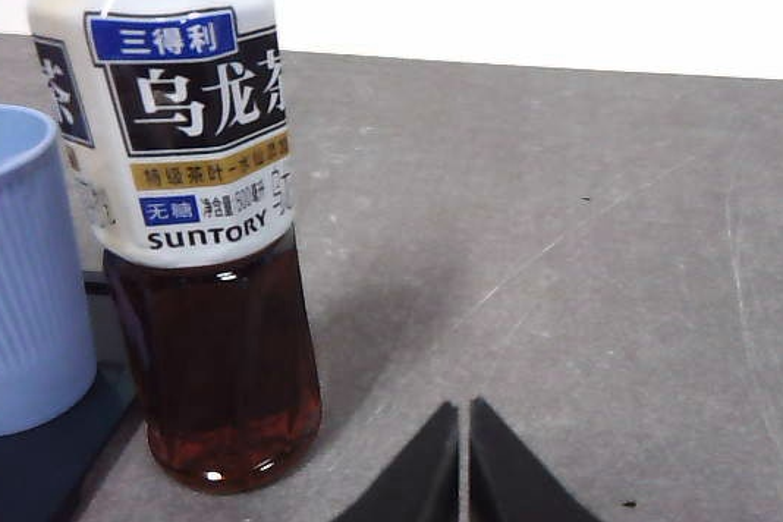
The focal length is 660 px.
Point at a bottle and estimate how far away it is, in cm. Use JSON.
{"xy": [153, 24], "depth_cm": 15.4}
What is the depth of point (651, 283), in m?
0.369
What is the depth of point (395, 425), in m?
0.274
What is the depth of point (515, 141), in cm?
52.6
